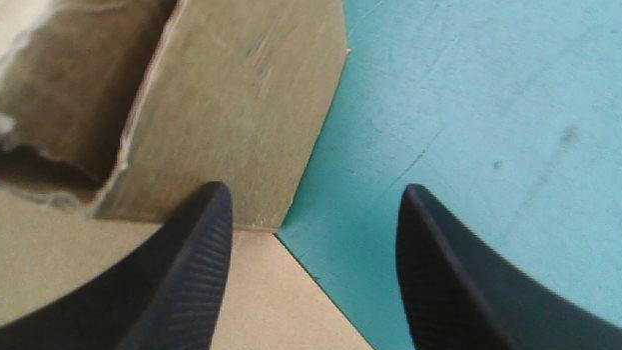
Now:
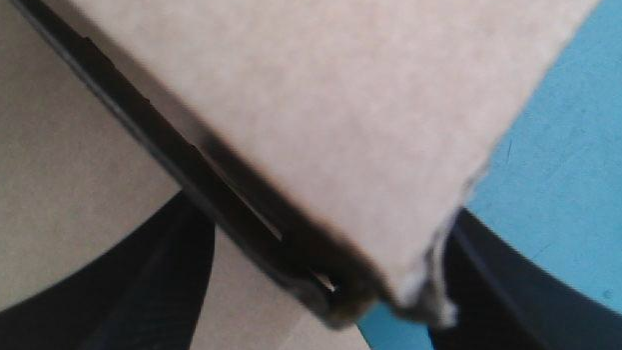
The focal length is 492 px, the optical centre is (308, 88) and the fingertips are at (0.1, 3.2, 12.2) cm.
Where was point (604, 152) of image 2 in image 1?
[474, 37]
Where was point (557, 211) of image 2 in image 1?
[441, 101]
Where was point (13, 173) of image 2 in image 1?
out of view
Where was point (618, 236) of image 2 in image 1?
[499, 109]
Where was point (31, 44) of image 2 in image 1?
out of view
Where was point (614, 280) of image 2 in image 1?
[502, 151]
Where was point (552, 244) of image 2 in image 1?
[441, 131]
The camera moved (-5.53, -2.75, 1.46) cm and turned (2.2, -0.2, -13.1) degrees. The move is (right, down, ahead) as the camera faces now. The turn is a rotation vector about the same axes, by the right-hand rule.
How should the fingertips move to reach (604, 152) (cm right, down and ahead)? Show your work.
Match in image 1: (474, 37)
Lens distortion: small
Corrected for the turn = (474, 37) rotated by (-2.2, 0.2, 13.1) degrees = (481, 95)
Parallax in x = 481 − 604 = -123 px
Pixels from centre = 481 − 308 = 173 px
Depth = (focal length × move right − pixels from centre × move ahead) / parallax = (492 × (-5.53) − 173 × 1.46) / (-123) = (-2720.76 − 252.58) / (-123) = -2973.34 / (-123) = 24.2 cm
Right of the camera ≈ 14.4 cm
Down from the camera ≈ 3.1 cm
Offset = (right, down, depth) − fingertips = (14.4, 3.1, 24.2) − (0.1, 3.2, 12.2) = (14.3, -0.1, 12.0) cm
Between the fingers? no
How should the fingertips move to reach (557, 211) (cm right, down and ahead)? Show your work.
Match in image 1: (441, 101)
Lens distortion: small
Corrected for the turn = (441, 101) rotated by (-2.2, 0.2, 13.1) degrees = (435, 150)
Parallax in x = 435 − 557 = -122 px
Pixels from centre = 435 − 308 = 127 px
Depth = (focal length × move right − pixels from centre × move ahead) / parallax = (492 × (-5.53) − 127 × 1.46) / (-122) = (-2720.76 − 185.42) / (-122) = -2906.18 / (-122) = 23.8 cm
Right of the camera ≈ 11.9 cm
Down from the camera ≈ 5.9 cm
Offset = (right, down, depth) − fingertips = (11.9, 5.9, 23.8) − (0.1, 3.2, 12.2) = (11.8, 2.7, 11.6) cm
Between the fingers? no
